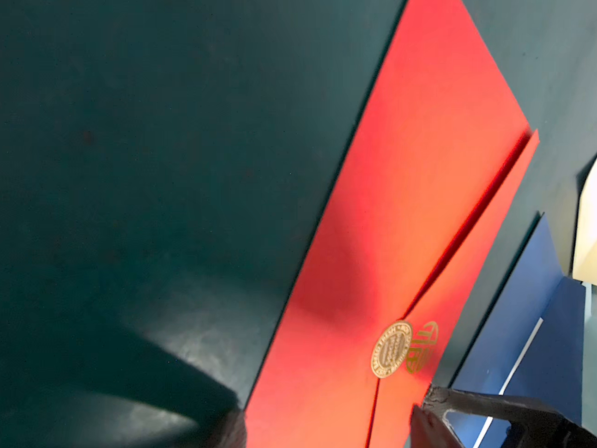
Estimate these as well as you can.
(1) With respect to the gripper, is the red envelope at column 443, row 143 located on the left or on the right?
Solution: right
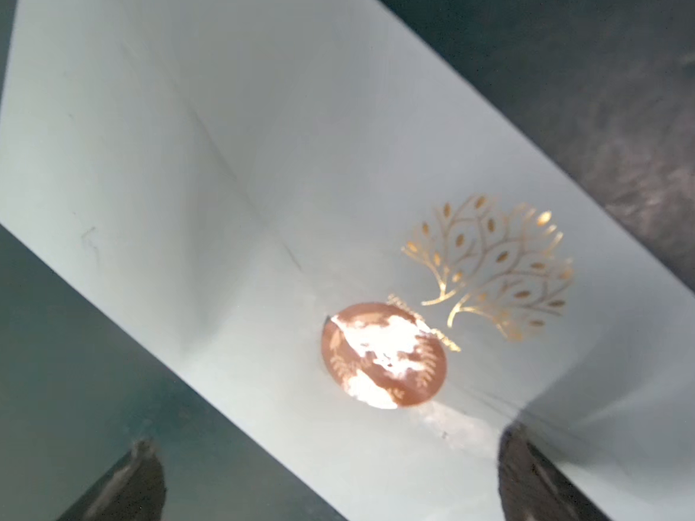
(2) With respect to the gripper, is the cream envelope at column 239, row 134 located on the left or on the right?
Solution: left
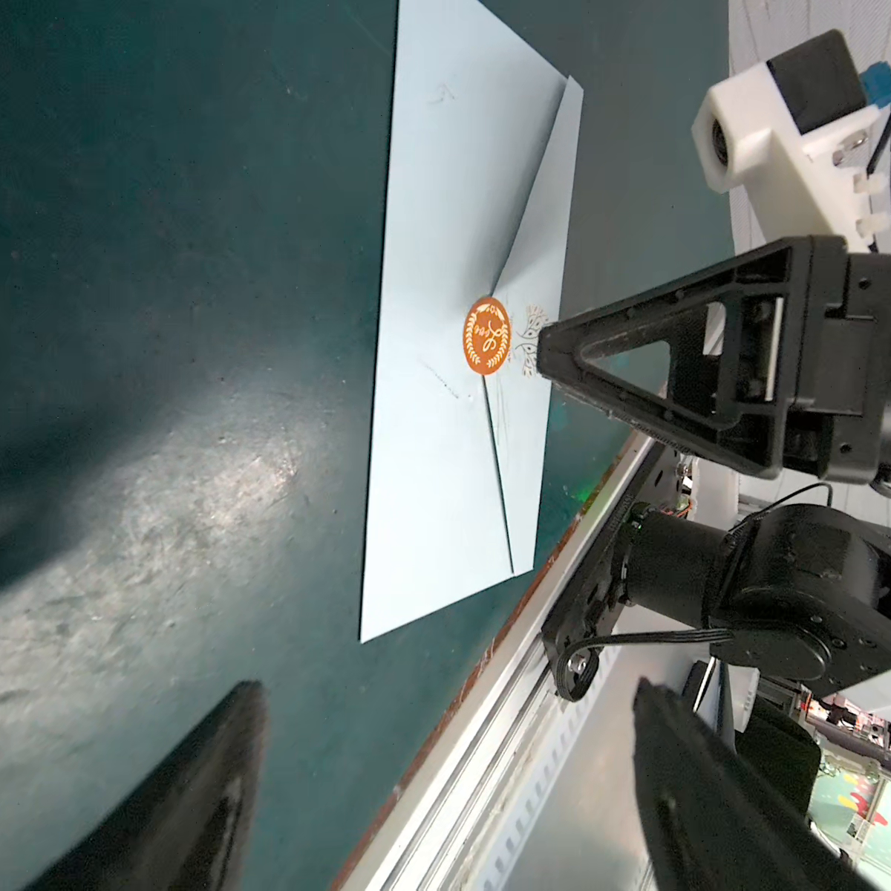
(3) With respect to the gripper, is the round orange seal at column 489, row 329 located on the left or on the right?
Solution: right
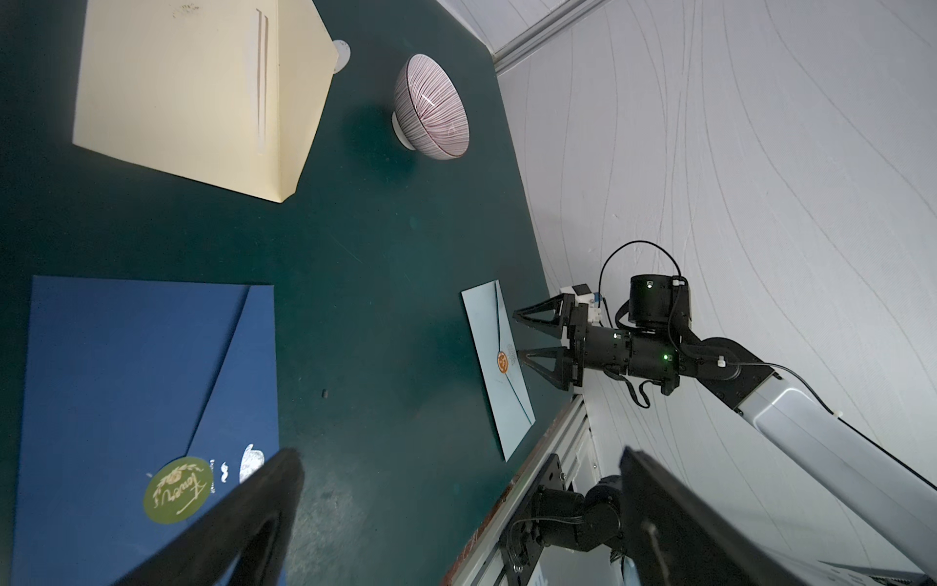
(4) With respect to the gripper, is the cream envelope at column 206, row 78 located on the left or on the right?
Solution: left
